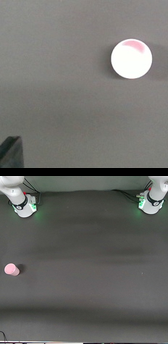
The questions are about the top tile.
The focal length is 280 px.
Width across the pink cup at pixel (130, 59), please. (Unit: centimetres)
8.4 cm.
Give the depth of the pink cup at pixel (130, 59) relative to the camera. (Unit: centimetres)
57.9 cm.
